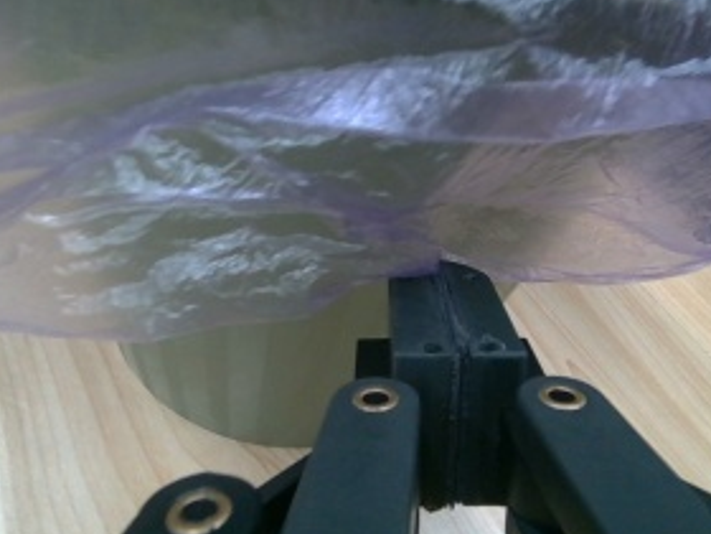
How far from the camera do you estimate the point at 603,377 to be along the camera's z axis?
27.3cm

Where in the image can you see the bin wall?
(257, 380)

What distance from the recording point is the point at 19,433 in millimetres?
202

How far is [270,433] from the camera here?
0.207 m

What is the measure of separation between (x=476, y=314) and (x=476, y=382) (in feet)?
0.047

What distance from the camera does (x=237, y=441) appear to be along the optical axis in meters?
0.215

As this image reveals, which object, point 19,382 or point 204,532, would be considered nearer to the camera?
point 204,532

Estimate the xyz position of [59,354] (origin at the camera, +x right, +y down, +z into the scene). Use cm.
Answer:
(-11.7, 3.5, 22.5)

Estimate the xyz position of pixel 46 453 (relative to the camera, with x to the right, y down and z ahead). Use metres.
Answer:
(-0.108, 0.066, 0.199)

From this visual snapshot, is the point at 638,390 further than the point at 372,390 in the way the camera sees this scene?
Yes

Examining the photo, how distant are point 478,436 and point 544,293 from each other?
242 mm

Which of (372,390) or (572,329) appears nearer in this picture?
(372,390)

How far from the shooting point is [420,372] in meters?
0.078

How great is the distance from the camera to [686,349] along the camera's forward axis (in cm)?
29.9

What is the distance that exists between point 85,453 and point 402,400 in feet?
0.572

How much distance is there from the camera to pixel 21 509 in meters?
0.186

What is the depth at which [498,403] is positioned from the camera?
0.079m
